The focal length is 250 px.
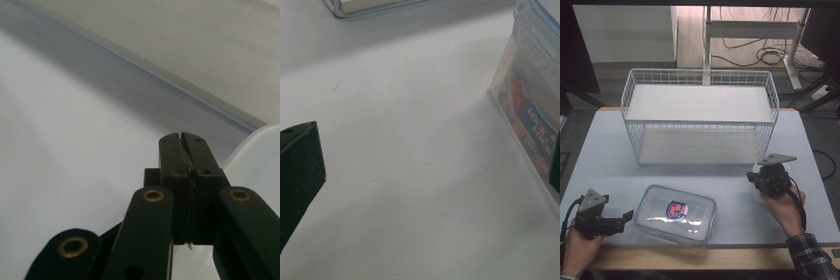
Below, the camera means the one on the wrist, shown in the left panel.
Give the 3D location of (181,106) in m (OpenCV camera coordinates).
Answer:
(0.034, -0.027, 0.204)

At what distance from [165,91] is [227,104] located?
0.05 metres

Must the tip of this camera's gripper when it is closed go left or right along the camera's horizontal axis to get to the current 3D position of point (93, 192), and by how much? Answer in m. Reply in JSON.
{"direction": "left", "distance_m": 0.048}

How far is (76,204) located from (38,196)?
1.06 inches

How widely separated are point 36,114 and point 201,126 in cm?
13.2

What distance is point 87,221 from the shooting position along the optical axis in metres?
0.17

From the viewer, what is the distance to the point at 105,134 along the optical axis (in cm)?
19.7

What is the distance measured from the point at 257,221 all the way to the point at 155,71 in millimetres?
170

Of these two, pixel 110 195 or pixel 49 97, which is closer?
pixel 110 195

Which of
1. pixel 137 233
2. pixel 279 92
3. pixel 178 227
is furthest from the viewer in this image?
pixel 279 92

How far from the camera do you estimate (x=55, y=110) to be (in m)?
0.21

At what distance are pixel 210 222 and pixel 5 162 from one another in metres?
0.17

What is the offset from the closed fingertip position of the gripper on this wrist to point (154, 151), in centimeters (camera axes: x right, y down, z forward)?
(-0.6, 0.2, 7.6)

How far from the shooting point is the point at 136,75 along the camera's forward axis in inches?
8.84

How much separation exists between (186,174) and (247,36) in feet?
0.62

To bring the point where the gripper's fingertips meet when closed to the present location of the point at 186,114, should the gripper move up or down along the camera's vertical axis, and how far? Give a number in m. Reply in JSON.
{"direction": "up", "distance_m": 0.026}

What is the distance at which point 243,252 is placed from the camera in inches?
2.16

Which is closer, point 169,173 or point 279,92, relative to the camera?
point 169,173

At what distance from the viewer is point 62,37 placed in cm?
25.6

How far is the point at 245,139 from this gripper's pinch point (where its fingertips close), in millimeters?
91

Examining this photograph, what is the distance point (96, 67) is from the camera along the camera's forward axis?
233 mm

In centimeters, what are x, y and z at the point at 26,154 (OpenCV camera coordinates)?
(-8.4, 1.1, 19.4)

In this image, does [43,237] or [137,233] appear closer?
[137,233]

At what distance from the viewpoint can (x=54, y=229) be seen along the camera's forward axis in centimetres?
16.5

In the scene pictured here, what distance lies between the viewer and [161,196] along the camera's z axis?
2.87 inches

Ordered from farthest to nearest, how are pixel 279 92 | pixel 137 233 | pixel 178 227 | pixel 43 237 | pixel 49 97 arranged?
pixel 49 97 > pixel 279 92 > pixel 43 237 > pixel 178 227 > pixel 137 233

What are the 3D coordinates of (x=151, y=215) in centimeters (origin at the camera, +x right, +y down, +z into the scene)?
(0.3, 1.9, 6.5)
